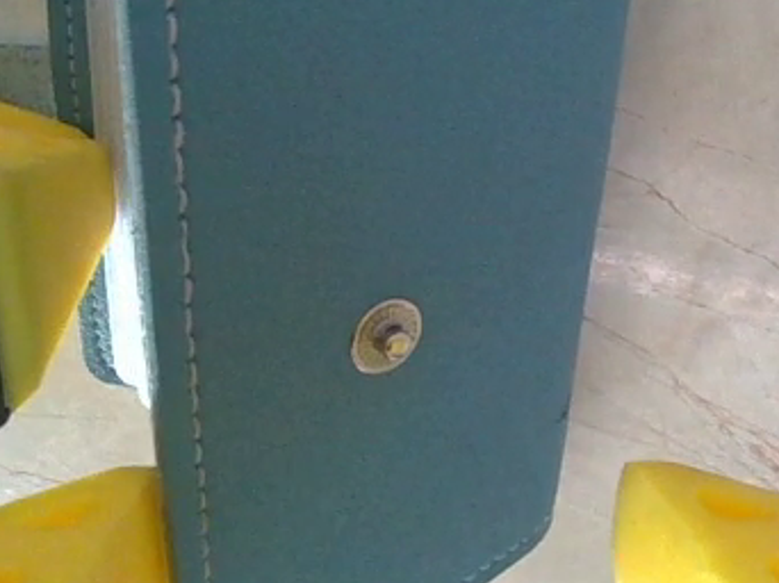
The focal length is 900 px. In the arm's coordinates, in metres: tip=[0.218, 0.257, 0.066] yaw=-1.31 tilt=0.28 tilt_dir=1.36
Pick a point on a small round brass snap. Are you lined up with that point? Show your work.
Small round brass snap: pixel (388, 338)
Where the gripper would land: (412, 453)
Error right in the image ≈ -0.003 m
Error up in the image ≈ 0.015 m
Image right, in the arm's axes = (cos(yaw), sin(yaw)) = (cos(-1.31), sin(-1.31)) = (0.258, -0.966)
Image up, in the arm's axes = (-sin(yaw), cos(yaw)) = (0.966, 0.258)
Move = error right × image right + error up × image up = -0.003 × (0.258, -0.966) + 0.015 × (0.966, 0.258) = (0.014, 0.007) m
New position = tip + move = (0.218, 0.257) + (0.014, 0.007) = (0.232, 0.264) m
Length of the move = √(0.014² + 0.007²) = 0.016 m
Lined up (within 0.02 m)? 0.016 < 0.02, so yes
